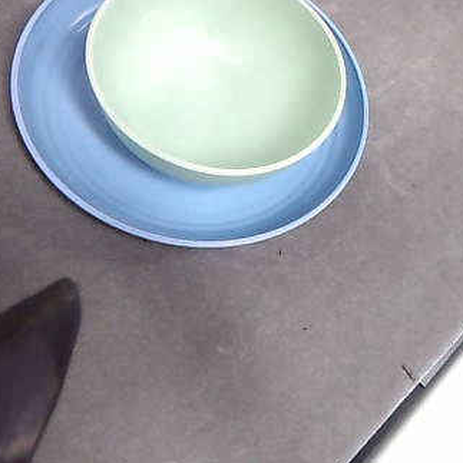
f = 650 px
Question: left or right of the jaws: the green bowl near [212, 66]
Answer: Left.

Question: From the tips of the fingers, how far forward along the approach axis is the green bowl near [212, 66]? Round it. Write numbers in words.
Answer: Twenty-nine centimetres.

